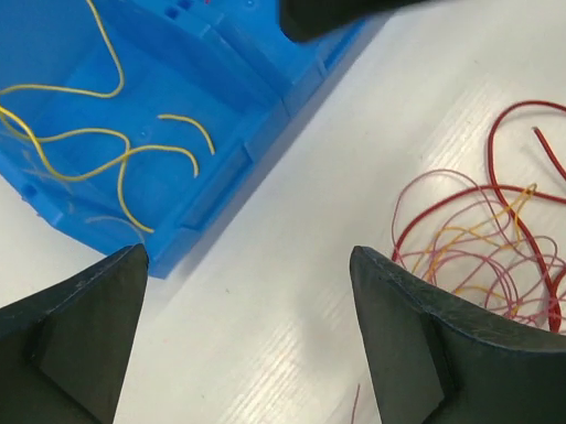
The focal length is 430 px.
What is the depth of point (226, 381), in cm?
30.9
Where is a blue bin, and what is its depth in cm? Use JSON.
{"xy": [71, 60], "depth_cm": 40.5}
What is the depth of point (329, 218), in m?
0.32
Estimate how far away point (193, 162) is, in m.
0.35
